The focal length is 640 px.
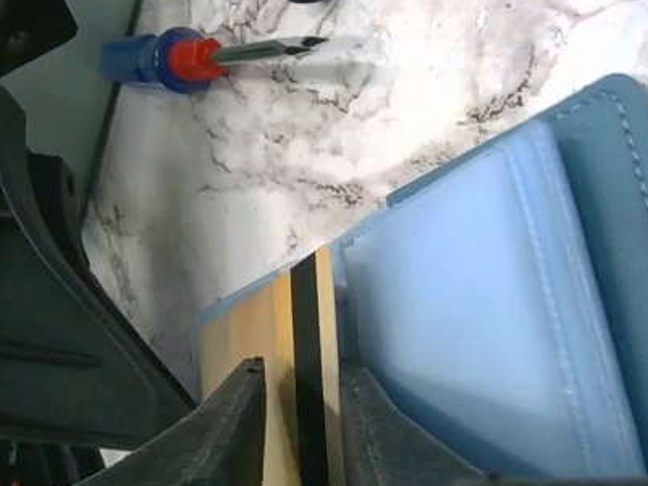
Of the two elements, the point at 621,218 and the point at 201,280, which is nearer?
the point at 621,218

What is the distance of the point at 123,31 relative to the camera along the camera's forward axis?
33.4cm

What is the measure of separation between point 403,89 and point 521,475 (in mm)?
97

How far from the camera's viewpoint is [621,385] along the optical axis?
9.0cm

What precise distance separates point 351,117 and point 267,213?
0.150 ft

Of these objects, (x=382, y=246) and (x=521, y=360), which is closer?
(x=521, y=360)

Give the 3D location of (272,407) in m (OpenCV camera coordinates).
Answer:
(-0.012, 0.039, 0.149)

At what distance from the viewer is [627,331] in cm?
9.7

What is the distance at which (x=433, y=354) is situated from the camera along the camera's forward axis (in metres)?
0.118

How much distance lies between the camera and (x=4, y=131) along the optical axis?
0.611ft

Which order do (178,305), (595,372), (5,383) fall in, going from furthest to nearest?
(178,305) → (5,383) → (595,372)

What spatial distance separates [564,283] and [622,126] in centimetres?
3.1

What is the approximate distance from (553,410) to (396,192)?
0.070 meters

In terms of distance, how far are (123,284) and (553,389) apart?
9.59 inches

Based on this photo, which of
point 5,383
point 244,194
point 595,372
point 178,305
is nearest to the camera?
point 595,372

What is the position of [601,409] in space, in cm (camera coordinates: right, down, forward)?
(4.0, 2.4, 8.9)

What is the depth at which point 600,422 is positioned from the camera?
0.089 m

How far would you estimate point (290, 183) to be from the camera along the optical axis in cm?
19.5

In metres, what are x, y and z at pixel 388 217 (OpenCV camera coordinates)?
(0.014, -0.005, 0.134)

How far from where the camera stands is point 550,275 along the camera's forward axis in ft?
0.322

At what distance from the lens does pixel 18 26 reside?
21.5 centimetres

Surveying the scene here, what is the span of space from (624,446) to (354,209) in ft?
0.313
